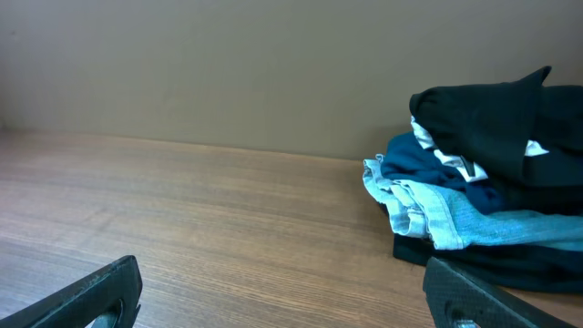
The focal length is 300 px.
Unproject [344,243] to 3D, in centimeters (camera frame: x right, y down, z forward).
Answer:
(7.3, 10.5, 38.6)

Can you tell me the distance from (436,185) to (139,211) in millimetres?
431

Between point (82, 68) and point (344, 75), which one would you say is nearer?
point (344, 75)

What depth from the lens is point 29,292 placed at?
0.319 meters

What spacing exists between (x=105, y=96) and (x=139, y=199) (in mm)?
375

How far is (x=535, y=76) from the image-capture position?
1.167 feet

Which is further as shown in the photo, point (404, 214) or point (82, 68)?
point (82, 68)

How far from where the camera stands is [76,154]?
66.2 centimetres

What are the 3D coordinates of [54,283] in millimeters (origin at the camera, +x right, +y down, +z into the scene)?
(-263, 135, 328)

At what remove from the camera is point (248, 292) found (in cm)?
31.7

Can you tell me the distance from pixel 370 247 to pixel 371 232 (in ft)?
0.101

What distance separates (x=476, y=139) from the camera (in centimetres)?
34.8

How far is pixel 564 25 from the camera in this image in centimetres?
44.1

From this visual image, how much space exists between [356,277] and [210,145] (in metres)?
0.481

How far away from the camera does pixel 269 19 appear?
539 millimetres

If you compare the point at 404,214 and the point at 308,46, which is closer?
the point at 404,214

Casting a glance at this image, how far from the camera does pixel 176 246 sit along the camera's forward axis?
383mm
